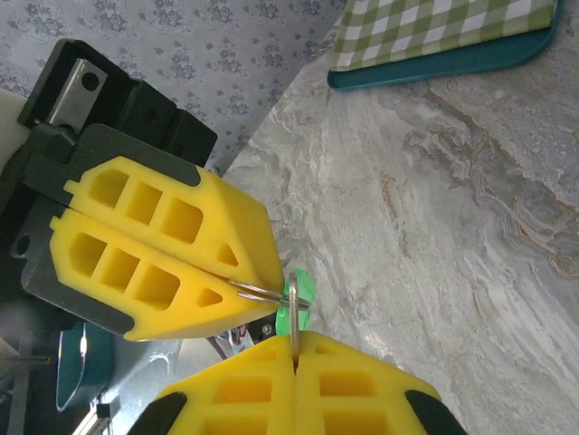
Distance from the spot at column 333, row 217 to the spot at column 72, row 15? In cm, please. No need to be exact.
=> around 48 cm
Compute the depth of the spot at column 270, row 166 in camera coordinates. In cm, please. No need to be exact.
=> around 63 cm
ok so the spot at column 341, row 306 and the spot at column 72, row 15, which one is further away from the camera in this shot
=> the spot at column 72, row 15
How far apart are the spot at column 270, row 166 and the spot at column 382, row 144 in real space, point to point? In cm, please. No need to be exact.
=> around 22 cm
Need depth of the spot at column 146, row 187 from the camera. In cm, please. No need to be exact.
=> around 10 cm
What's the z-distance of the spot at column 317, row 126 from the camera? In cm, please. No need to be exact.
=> around 58 cm
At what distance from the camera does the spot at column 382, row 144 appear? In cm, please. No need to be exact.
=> around 48 cm
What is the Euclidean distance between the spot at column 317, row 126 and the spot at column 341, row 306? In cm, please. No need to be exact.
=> around 29 cm
